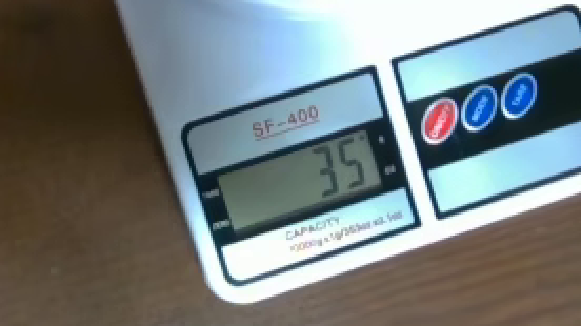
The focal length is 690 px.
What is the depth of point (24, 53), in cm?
24.0
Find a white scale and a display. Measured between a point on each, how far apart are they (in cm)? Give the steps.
White scale: pixel (388, 110), depth: about 22.4 cm
Display: pixel (323, 173), depth: about 22.3 cm
Offset across the image: about 3.0 cm
Depth offset = 22.4 - 22.3 = 0.1 cm
Distance = sqrt(offset across the image^2 + depth offset^2) = sqrt(3.0^2 + 0.1^2) = 3.0 cm
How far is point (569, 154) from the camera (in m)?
0.229
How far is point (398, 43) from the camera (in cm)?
22.3
